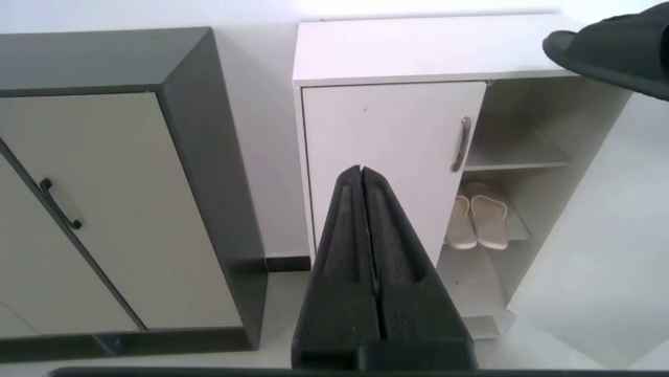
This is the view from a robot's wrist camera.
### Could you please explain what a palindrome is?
A palindrome is a word or phrase that reads the same forwards and backwards, such as "level".

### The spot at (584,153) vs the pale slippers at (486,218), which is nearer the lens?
the spot at (584,153)

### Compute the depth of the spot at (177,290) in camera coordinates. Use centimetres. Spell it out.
seventy-one centimetres

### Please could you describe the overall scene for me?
Two low cabinets stand against a white wall, one grey with light doors and the other white. The white one has a closed door beside open shelves, where a pair of pale slippers is resting. Dark gripper fingers reach in from the bottom of the view, and a dark object shows at the upper right.

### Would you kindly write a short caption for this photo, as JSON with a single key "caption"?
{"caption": "A gripper in front of two cabinets, one with footwear on an open shelf"}

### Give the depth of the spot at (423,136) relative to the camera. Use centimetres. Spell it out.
forty-eight centimetres

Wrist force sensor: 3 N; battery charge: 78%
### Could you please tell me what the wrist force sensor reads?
It reads 3 N.

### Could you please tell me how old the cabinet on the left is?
I'm afraid the photo can't show how old that cabinet is.

